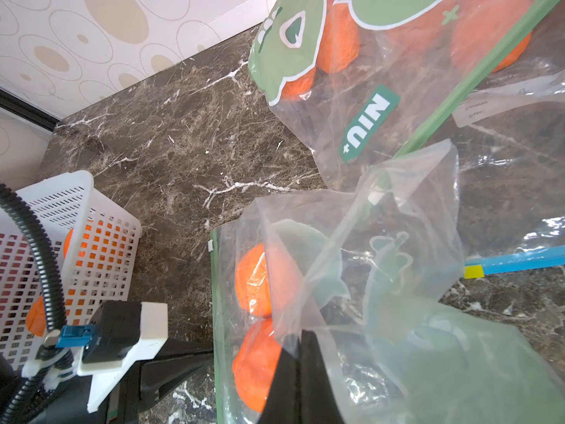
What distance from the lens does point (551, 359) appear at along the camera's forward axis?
0.544 ft

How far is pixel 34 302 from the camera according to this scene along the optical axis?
38.4cm

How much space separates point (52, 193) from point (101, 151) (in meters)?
0.21

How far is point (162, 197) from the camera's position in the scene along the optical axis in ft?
1.38

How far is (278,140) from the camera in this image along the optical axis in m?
0.35

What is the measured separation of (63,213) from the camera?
40.9 cm

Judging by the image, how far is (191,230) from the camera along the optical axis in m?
0.37

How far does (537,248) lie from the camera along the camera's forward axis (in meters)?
0.18

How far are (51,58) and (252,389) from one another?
2.568ft

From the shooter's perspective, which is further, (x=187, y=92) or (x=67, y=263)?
(x=187, y=92)

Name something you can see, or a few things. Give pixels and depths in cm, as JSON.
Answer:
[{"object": "blue-zipped bag", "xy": [549, 257], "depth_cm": 17.7}]

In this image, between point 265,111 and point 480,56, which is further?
point 265,111

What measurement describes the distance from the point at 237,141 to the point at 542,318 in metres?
0.39

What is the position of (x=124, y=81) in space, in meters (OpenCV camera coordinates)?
(-0.395, -0.307, 0.629)

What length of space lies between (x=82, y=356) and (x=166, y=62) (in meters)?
0.60

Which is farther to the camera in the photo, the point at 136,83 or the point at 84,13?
the point at 136,83

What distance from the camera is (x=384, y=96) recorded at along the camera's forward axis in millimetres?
195

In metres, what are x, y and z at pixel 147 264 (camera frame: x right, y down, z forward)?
(-0.208, 0.076, 0.388)
